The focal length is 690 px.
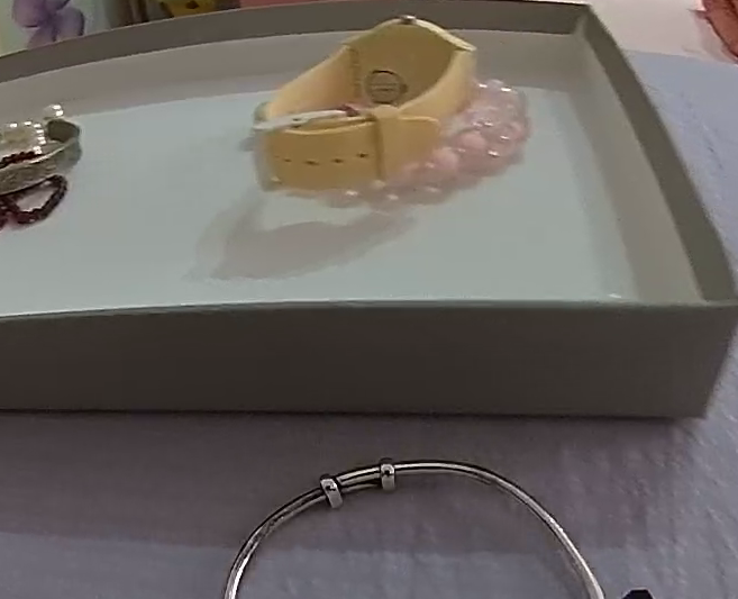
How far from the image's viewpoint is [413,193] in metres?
0.219

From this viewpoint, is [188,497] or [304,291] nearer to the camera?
[188,497]

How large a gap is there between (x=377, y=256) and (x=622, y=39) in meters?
1.149

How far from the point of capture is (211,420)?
156 mm

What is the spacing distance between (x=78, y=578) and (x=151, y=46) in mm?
256

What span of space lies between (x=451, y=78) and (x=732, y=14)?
4.228 ft

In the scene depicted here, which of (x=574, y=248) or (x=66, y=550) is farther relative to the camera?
(x=574, y=248)

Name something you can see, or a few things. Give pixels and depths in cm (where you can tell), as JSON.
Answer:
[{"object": "yellow watch", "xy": [364, 99]}, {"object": "grey tray", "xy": [218, 369], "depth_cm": 14.4}]

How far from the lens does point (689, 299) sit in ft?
0.495

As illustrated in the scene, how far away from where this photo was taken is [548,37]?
28.4cm

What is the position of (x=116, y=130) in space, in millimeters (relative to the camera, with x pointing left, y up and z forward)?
(109, 76, 282)

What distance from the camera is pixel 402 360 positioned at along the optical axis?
0.451 ft

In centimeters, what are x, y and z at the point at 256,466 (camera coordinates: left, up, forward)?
(2.5, -3.6, 14.6)

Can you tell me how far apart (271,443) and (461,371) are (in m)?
0.045

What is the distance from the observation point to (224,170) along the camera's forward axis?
24.4 centimetres

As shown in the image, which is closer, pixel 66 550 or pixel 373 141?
pixel 66 550

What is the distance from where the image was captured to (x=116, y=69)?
31.0cm

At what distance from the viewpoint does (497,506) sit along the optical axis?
0.134 meters
